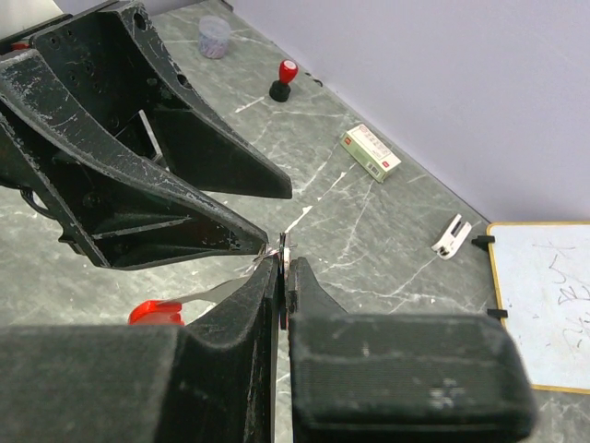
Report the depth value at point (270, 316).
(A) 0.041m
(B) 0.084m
B
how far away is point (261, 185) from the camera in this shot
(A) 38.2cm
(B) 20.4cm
B
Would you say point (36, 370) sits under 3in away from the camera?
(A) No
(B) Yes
B
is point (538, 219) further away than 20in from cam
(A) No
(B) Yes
B
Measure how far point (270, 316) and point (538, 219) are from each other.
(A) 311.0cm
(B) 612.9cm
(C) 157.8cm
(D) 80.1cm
D
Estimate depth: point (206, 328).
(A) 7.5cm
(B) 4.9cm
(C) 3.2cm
A
